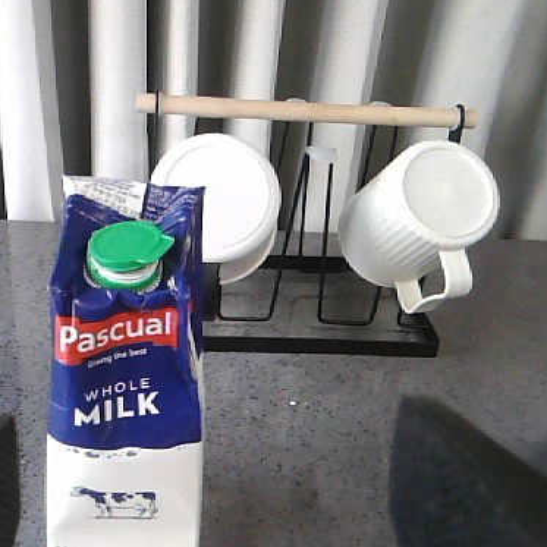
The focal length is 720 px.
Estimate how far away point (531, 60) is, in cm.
67.6
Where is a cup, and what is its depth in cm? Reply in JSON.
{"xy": [414, 220], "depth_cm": 45.6}
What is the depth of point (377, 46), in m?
0.62
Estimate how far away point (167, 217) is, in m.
0.31
